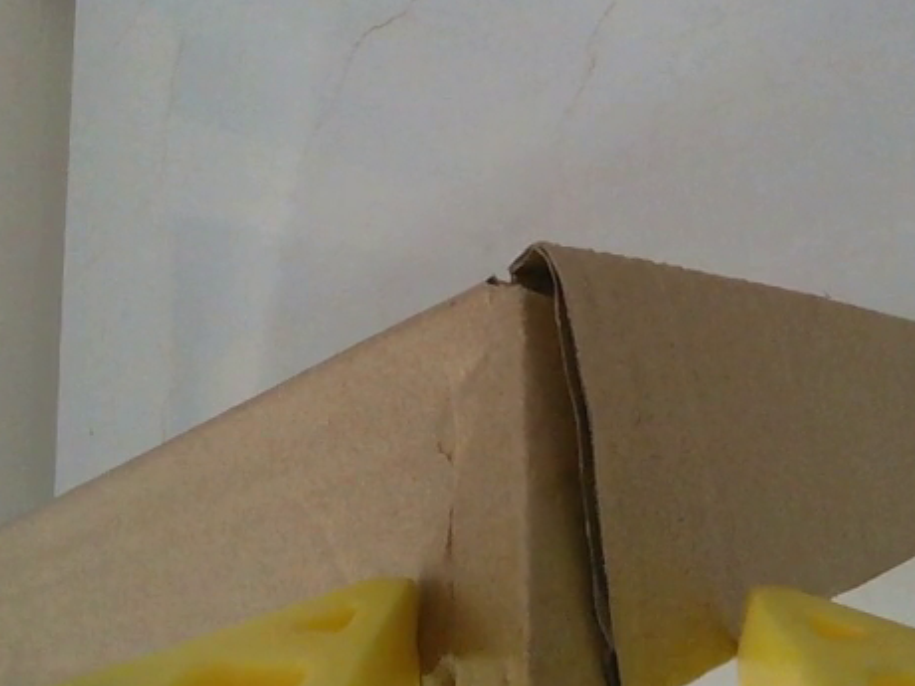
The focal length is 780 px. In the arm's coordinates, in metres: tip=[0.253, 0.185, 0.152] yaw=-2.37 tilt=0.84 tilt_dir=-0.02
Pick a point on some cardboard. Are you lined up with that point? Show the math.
Cardboard: pixel (599, 446)
Going straight down, the gripper lands at: (586, 621)
Gap right in the image ≈ 0.004 m
Gap up in the image ≈ 0.021 m
Image right, in the arm's axes = (cos(yaw), sin(yaw)) = (cos(-2.37), sin(-2.37)) = (-0.717, -0.697)
Image up, in the arm's axes = (-sin(yaw), cos(yaw)) = (0.697, -0.717)
Move = gap right × image right + gap up × image up = 0.004 × (-0.717, -0.697) + 0.021 × (0.697, -0.717) = (0.012, -0.018) m
Target = tip + move = (0.253, 0.185) + (0.012, -0.018) = (0.265, 0.167) m
Distance to move = √(0.012² + (-0.018)²) = 0.022 m
Lined up (within 0.02 m)? 0.022 ≥ 0.02, so no
